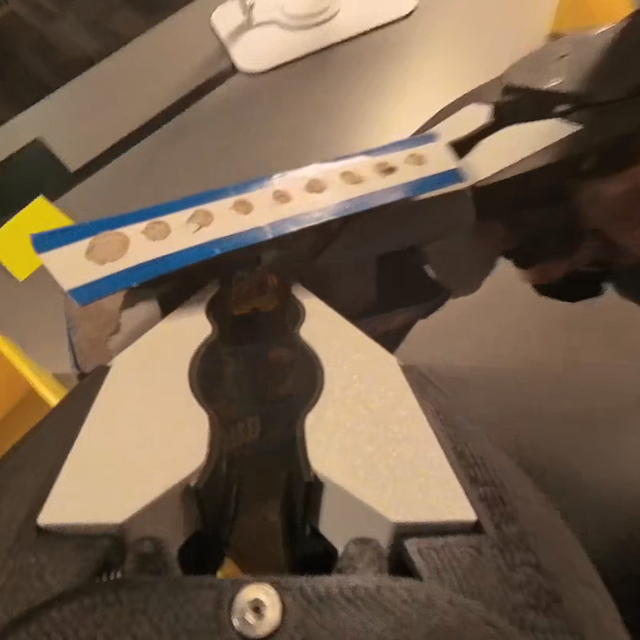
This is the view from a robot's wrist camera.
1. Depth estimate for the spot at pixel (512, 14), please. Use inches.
19.7
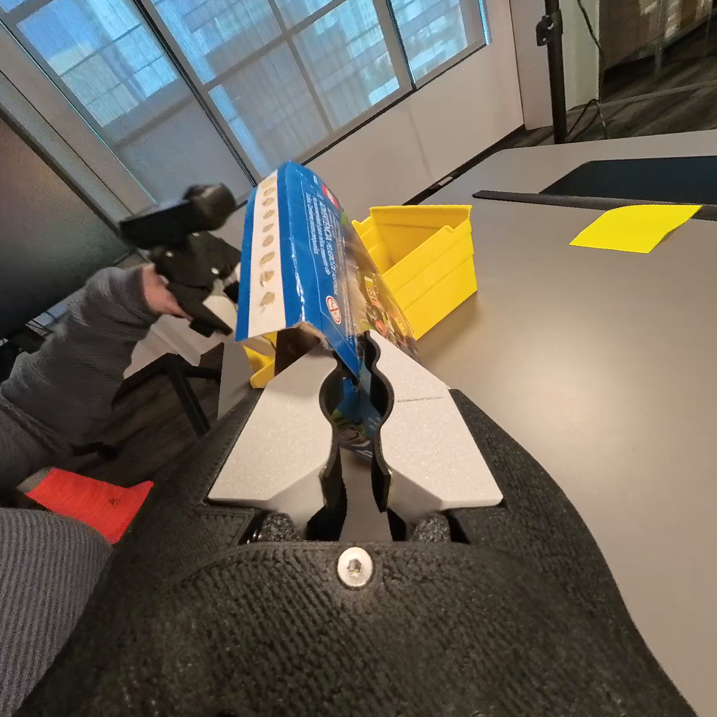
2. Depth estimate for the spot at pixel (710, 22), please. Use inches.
95.0
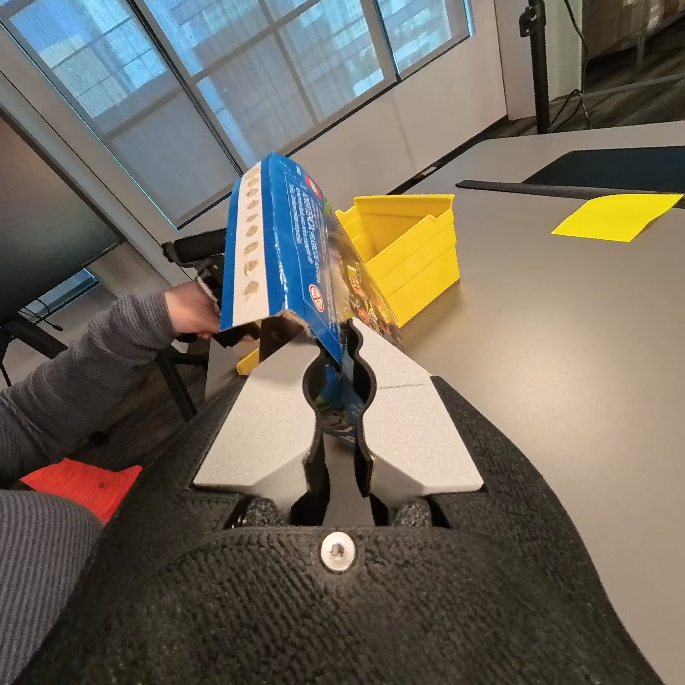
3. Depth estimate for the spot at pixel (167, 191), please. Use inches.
94.0
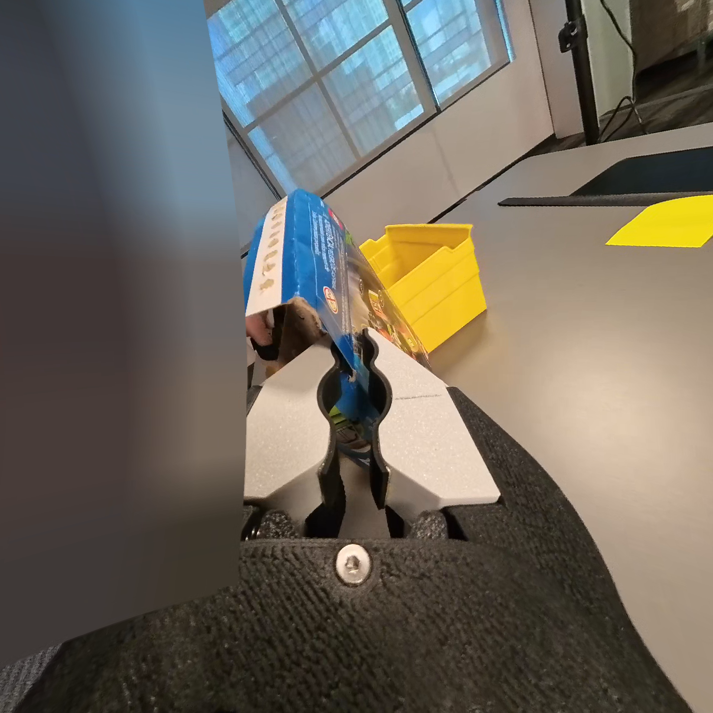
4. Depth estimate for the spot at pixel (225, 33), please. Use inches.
83.4
